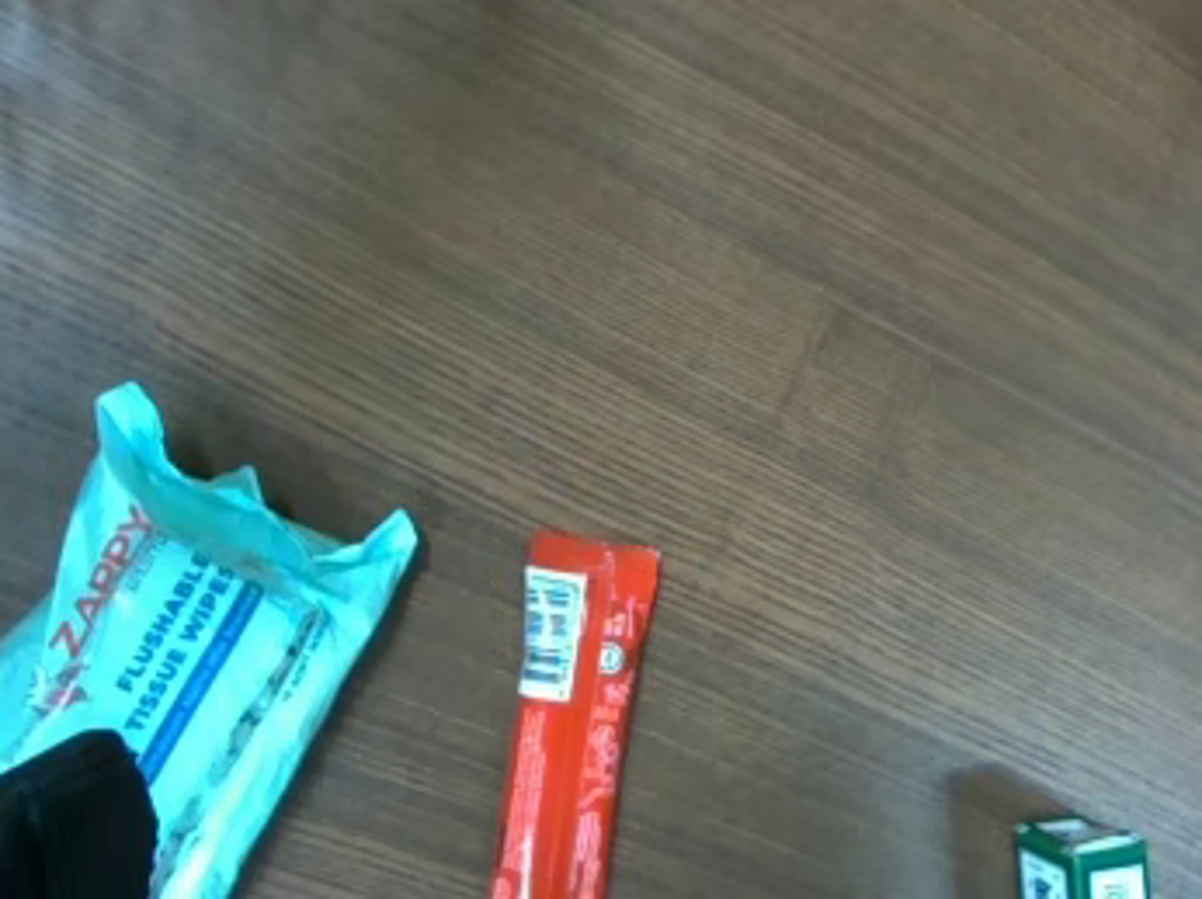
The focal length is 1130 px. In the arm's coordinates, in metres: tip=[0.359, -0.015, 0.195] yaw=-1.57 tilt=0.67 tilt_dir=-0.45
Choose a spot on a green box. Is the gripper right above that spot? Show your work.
Green box: at (1085, 876)
Going straight down, the gripper lands at: (442, 624)
Gap right in the image: about 0.172 m
Gap up in the image: about -0.068 m
Image right, in the arm's axes = (cos(yaw), sin(yaw)) = (cos(-1.57), sin(-1.57)) = (0.001, -1.000)
Image up, in the arm's axes = (-sin(yaw), cos(yaw)) = (1.000, 0.001)
Move = gap right * image right + gap up * image up = 0.172 * (0.001, -1.000) + (-0.068) * (1.000, 0.001) = (-0.068, -0.172) m
New position = tip + move = (0.359, -0.015) + (-0.068, -0.172) = (0.291, -0.187) m
Distance to move = sqrt((-0.068)^2 + (-0.172)^2) = 0.185 m
Lined up (within 0.02 m)? 0.185 >= 0.02, so no
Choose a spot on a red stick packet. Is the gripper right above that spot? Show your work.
Red stick packet: at (592, 581)
Going straight down, the gripper lands at: (442, 624)
Gap right in the image: about 0.037 m
Gap up in the image: about 0.012 m
Image right, in the arm's axes = (cos(yaw), sin(yaw)) = (cos(-1.57), sin(-1.57)) = (0.001, -1.000)
Image up, in the arm's axes = (-sin(yaw), cos(yaw)) = (1.000, 0.001)
Move = gap right * image right + gap up * image up = 0.037 * (0.001, -1.000) + 0.012 * (1.000, 0.001) = (0.012, -0.037) m
New position = tip + move = (0.359, -0.015) + (0.012, -0.037) = (0.371, -0.052) m
Distance to move = sqrt(0.012^2 + (-0.037)^2) = 0.039 m
Lined up (within 0.02 m)? 0.039 >= 0.02, so no
